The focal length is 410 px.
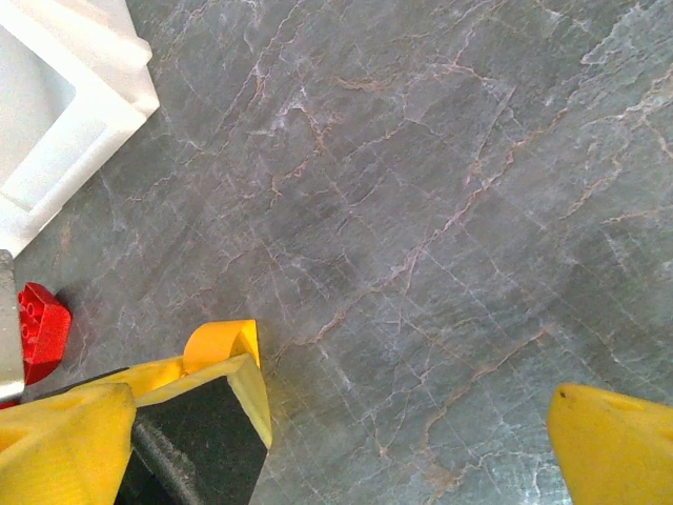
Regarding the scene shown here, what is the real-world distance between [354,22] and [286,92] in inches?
1.66

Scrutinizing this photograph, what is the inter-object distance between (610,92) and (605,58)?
11 millimetres

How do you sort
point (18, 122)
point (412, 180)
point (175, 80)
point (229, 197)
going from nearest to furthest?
point (412, 180), point (229, 197), point (175, 80), point (18, 122)

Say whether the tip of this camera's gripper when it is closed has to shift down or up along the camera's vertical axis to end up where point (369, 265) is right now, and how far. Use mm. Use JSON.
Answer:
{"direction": "up", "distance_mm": 29}

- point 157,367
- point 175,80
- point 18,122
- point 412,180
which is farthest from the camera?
point 18,122

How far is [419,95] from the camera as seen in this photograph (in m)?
0.156

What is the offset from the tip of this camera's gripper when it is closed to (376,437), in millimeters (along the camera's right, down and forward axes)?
(14, 40, 70)

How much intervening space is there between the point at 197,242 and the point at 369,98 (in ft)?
0.385

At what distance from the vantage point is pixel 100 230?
0.873 ft

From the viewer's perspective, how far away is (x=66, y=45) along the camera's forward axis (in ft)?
0.603

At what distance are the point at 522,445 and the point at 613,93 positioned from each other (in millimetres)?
116

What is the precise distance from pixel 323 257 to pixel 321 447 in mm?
82

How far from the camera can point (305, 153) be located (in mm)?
183

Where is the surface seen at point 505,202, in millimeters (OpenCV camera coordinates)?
(56, -16, 140)

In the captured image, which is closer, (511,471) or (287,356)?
(511,471)

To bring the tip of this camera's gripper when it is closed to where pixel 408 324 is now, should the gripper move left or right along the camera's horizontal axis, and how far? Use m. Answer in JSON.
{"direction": "right", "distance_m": 0.026}

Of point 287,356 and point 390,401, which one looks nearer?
point 390,401

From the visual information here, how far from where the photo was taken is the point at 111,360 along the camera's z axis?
25.7 centimetres

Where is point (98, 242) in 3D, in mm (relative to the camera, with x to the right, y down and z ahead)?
(-158, -4, 267)

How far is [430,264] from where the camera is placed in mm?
153

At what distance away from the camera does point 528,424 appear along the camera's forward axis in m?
0.135

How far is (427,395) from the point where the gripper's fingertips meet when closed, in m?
0.070

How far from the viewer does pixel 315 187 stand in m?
0.180

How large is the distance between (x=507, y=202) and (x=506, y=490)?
9.8 cm

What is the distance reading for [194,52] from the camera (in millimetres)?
222

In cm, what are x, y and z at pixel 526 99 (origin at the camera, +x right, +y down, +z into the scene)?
(6.2, -5.0, 13.7)
